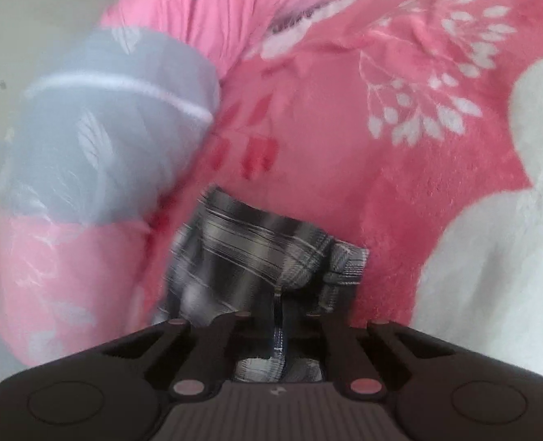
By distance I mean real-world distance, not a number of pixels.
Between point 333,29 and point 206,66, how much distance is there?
0.18 m

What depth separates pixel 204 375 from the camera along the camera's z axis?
0.204 ft

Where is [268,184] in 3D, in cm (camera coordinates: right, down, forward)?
(-0.3, -3.2, 27.1)

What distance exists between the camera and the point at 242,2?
0.36 meters

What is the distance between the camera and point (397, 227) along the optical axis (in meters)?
0.15

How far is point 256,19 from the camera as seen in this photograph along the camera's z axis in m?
0.39

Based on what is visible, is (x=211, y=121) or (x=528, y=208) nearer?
(x=528, y=208)

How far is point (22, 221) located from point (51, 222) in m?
0.05

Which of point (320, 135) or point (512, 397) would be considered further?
point (320, 135)

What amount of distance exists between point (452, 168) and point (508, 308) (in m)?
0.08

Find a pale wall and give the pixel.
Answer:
[16, 31]

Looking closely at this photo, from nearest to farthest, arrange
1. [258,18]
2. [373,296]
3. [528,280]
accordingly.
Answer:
[528,280] → [373,296] → [258,18]

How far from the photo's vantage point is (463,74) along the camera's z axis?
0.15 metres

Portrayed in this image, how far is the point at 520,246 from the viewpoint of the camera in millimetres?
101

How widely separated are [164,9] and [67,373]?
435mm

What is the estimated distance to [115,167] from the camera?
302 millimetres

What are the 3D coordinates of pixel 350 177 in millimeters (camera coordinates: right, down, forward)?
(52, -29, 194)

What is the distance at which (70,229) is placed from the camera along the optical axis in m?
0.28
